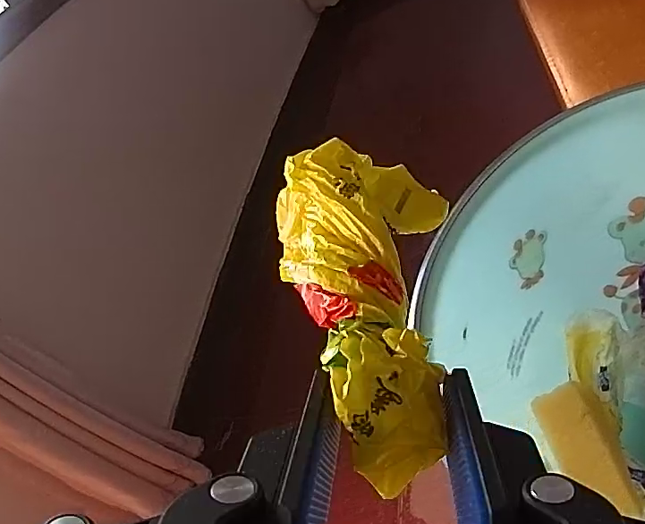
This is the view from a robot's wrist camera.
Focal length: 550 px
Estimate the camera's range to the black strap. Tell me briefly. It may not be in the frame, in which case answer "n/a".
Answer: n/a
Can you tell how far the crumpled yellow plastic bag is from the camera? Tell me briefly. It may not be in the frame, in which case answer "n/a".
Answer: The camera is 13.3 cm from the crumpled yellow plastic bag.
